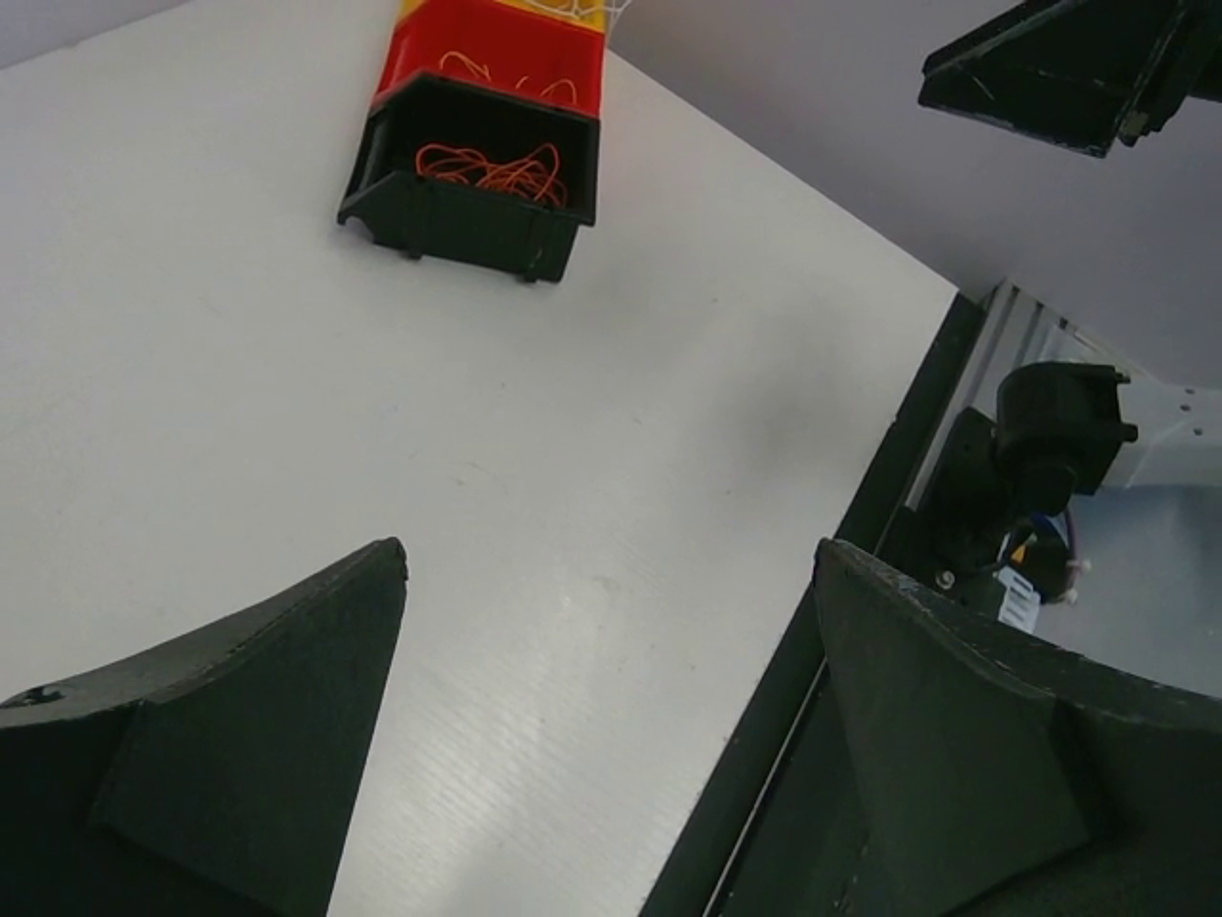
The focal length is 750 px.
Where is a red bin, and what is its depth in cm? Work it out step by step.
Location: (506, 48)
Opposite edges: (391, 51), (602, 62)
Size in pixels = √((602 − 391)² + (62 − 51)²) = 211 px
Real size ≈ 18.0 cm
Distance = focal length × real size ÷ size in pixels = 750 × 18.0 ÷ 211 = 64.0 cm
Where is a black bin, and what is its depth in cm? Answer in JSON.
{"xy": [413, 214], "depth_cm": 53.6}
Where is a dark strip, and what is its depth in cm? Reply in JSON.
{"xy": [736, 791], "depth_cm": 44.6}
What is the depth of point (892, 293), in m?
0.717
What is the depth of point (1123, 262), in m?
0.710
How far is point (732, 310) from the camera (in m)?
0.641
